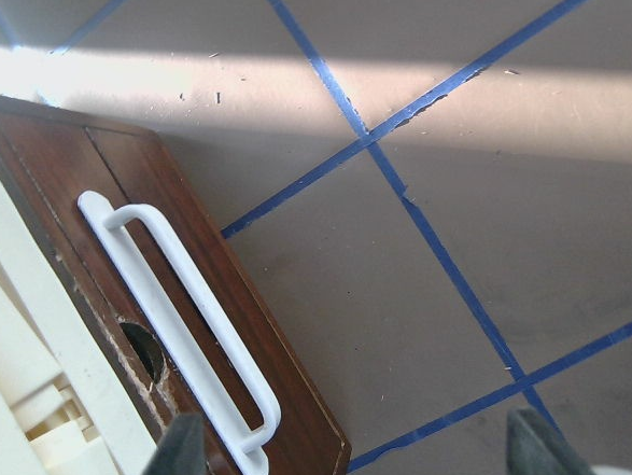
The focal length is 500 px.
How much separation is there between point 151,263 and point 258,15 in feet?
0.794

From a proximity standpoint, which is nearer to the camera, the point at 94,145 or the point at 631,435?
the point at 94,145

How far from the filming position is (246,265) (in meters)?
0.459

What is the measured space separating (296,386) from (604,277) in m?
0.262

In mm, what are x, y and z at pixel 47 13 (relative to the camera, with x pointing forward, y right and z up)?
(479, -258, 216)

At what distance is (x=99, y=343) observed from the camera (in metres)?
0.255

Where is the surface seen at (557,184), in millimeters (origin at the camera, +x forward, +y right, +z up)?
(396, 190, 42)

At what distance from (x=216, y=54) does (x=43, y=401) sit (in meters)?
0.331

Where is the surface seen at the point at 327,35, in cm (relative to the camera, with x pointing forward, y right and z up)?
(42.4, 1.0, 17.1)

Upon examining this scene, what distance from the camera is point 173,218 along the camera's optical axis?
392 mm

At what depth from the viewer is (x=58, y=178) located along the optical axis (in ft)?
0.964

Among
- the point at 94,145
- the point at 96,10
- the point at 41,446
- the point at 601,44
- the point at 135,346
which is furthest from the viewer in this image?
the point at 96,10

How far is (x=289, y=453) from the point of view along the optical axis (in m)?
0.349

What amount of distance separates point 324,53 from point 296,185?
115mm

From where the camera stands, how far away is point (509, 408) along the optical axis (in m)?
0.418

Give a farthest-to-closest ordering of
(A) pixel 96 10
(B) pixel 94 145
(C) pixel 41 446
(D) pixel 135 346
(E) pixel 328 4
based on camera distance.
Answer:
(A) pixel 96 10 > (E) pixel 328 4 > (B) pixel 94 145 > (D) pixel 135 346 > (C) pixel 41 446

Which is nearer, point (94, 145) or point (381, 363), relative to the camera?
point (94, 145)

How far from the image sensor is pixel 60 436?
0.215m

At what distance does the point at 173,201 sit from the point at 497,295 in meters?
0.277

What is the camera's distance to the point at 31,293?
0.237m

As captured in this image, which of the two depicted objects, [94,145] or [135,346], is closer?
[135,346]

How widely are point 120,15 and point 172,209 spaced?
0.206m

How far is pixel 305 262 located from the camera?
44.6cm
